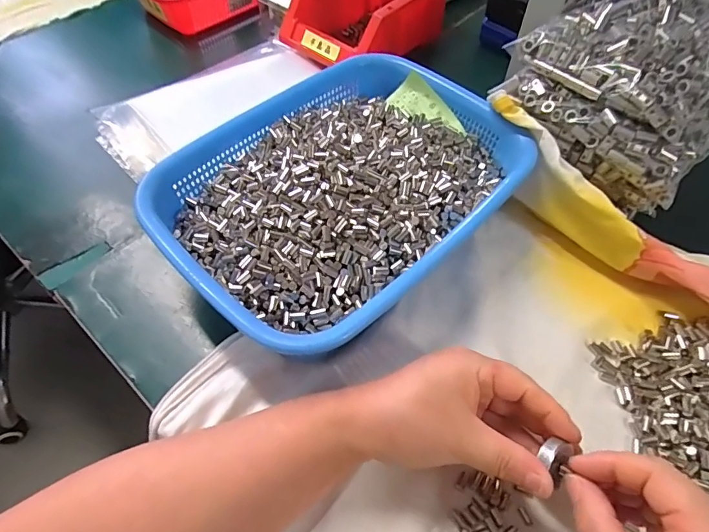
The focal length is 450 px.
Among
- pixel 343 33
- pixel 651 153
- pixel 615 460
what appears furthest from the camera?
pixel 343 33

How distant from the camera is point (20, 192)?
0.43 meters

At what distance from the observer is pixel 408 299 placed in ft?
1.18

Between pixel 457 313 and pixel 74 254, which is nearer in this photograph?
pixel 457 313

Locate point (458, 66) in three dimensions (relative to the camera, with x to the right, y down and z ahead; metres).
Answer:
(0.138, -0.264, 0.588)

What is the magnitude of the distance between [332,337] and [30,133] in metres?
0.51

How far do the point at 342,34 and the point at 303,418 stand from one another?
50.2 cm

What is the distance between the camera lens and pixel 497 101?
366 millimetres

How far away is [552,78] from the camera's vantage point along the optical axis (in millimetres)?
357

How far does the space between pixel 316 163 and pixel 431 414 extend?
0.670ft

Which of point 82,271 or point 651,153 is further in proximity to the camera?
point 82,271

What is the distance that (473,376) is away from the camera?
25.0 centimetres

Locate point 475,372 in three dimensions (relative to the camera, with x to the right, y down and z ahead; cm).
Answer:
(6.8, 6.0, 25.0)

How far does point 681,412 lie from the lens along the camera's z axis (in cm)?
30.3

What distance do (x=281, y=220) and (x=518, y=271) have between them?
0.653 ft

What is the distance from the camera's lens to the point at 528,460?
233 mm

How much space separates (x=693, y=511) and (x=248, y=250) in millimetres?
282

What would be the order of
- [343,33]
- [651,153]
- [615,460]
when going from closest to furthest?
1. [615,460]
2. [651,153]
3. [343,33]

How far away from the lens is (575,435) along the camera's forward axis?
0.24 metres

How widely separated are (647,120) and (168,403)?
39.0 centimetres

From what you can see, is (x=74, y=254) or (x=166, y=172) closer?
(x=166, y=172)

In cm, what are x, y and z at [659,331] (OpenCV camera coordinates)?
(23.5, 5.0, 34.3)

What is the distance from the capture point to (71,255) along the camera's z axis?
38.8 cm
